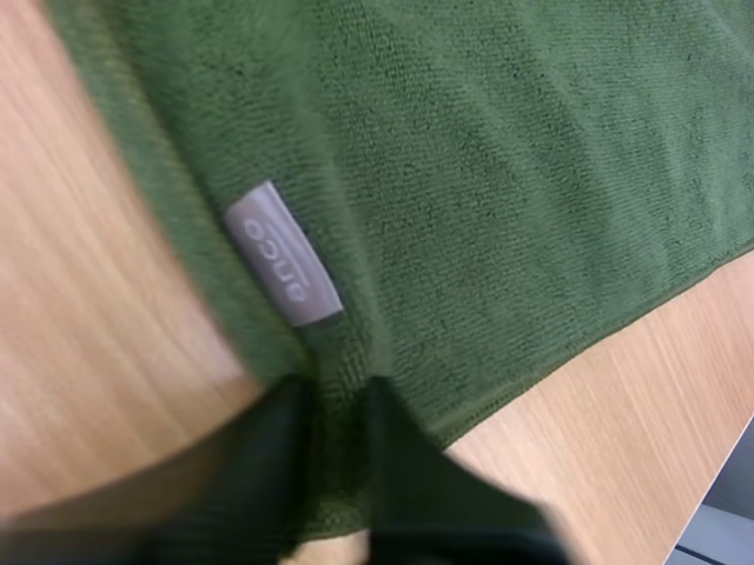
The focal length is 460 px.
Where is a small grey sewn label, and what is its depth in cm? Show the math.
Pixel: (283, 253)
Endpoints: (244, 196), (321, 320)
Span in the image = sqrt((321 - 244)^2 + (320 - 196)^2) = 146 px
Real span ≈ 3.6 cm
Depth = focal length * real span / span in the image = 460 * 3.6 / 146 = 11.3 cm
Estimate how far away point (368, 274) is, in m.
0.13
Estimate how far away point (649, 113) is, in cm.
19.6
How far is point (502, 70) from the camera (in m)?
0.16
